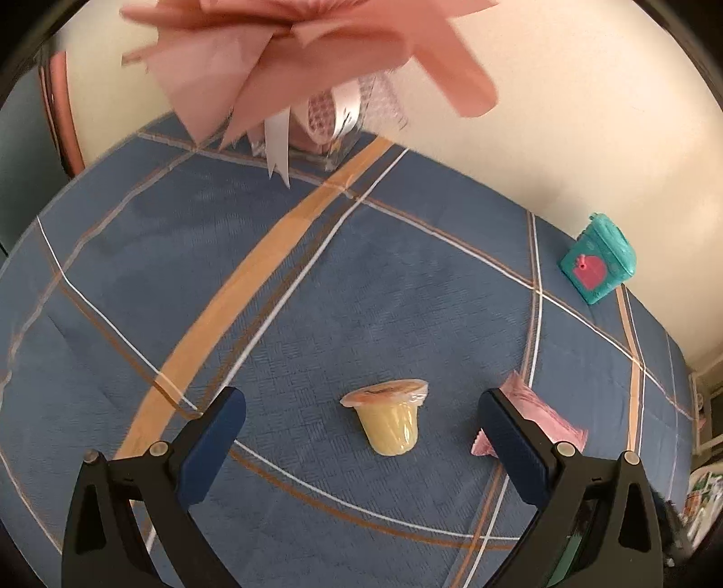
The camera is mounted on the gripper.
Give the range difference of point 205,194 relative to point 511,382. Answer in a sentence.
Measured from the camera, point 205,194 sits behind point 511,382 by 5.6 centimeters.
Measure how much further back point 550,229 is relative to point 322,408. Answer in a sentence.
The distance from the camera to point 550,229 exceeds that to point 322,408 by 15.9 centimeters.
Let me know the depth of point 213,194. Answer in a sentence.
By my estimate, point 213,194 is 22.6 centimeters from the camera.
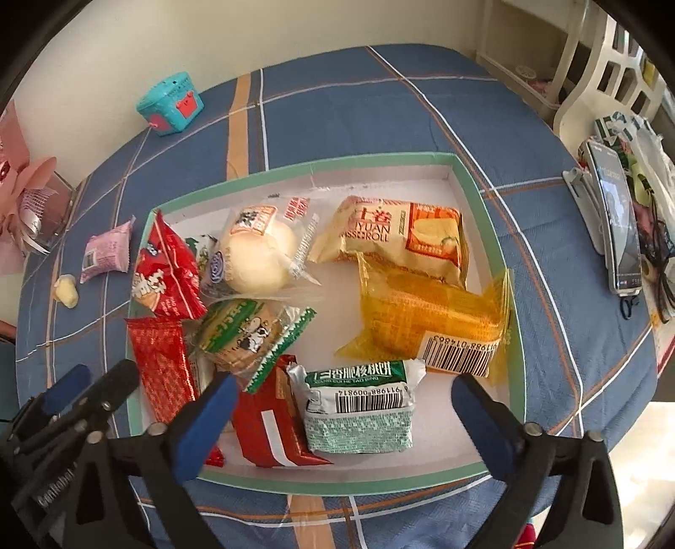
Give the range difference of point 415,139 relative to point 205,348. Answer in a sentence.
Measured from the camera, point 415,139 sits behind point 205,348 by 8.1 centimeters.
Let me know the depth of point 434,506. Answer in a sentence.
By my estimate, point 434,506 is 12.8 centimeters from the camera.
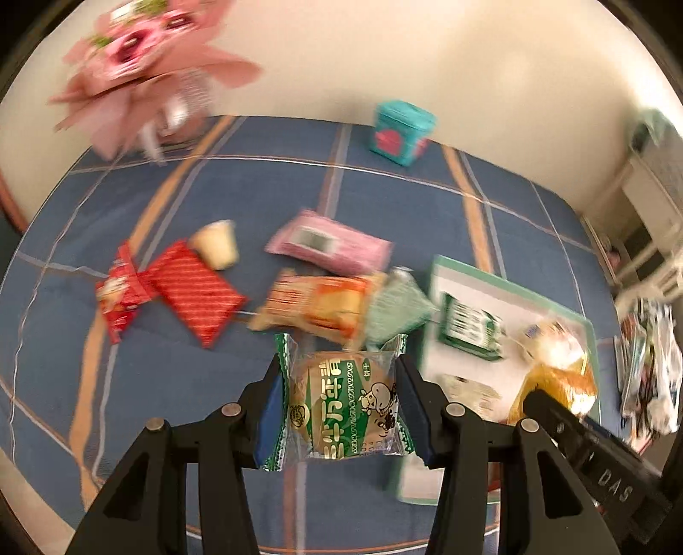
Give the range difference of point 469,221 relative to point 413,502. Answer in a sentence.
Measured from the camera, point 469,221 sits behind point 413,502 by 18.4 centimeters.
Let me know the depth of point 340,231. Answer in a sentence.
By my estimate, point 340,231 is 24.4 centimeters from the camera.
